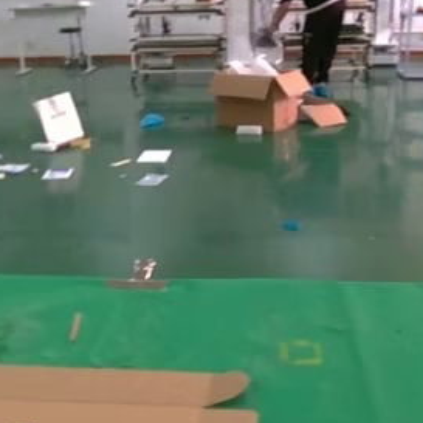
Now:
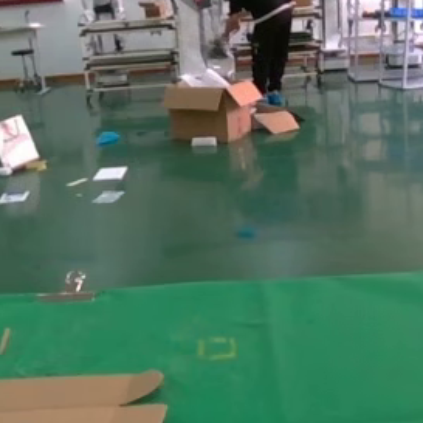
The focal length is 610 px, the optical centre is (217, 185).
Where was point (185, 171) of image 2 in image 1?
[228, 158]
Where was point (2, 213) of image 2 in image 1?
[45, 188]
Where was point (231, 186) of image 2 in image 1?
[274, 177]
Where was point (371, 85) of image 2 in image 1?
[420, 83]
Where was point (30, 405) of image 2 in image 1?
[107, 398]
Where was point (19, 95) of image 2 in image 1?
[64, 72]
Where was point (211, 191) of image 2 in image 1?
[254, 181]
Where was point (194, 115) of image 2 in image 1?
[241, 103]
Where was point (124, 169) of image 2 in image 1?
[169, 153]
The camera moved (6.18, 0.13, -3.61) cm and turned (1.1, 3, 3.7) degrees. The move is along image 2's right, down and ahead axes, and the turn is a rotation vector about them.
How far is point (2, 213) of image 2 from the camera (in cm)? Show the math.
Match in image 1: (45, 188)
Lens distortion: small
Corrected for the turn = (45, 188) rotated by (-1.1, -3, -3.7) degrees = (11, 212)
Shift in x = 11 − 2 = 9 px, too small to triangulate
Estimated depth ≈ 350.6 cm
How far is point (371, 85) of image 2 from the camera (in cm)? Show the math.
Match in image 1: (420, 83)
Lens distortion: small
Corrected for the turn = (420, 83) rotated by (-1.1, -3, -3.7) degrees = (378, 85)
Shift in x = 378 − 371 = 7 px, too small to triangulate
Estimated depth ≈ 658.1 cm
